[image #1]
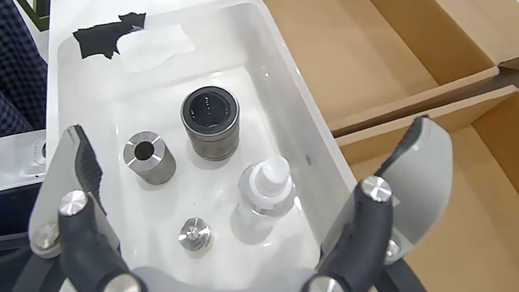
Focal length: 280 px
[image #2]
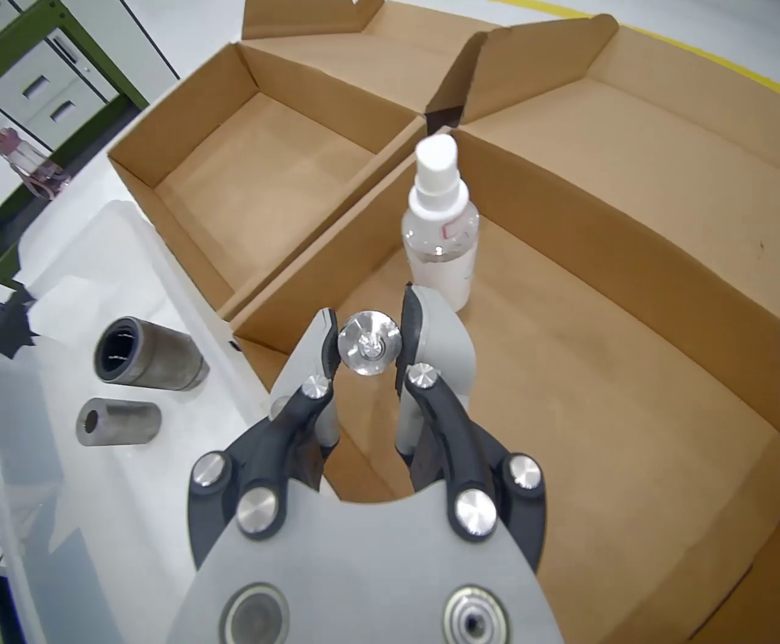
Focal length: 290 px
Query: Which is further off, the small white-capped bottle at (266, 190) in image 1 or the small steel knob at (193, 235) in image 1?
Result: small steel knob
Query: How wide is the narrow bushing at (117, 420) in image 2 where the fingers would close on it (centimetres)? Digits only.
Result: 3.8
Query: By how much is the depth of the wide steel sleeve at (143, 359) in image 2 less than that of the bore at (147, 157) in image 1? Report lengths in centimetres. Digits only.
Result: 4.9
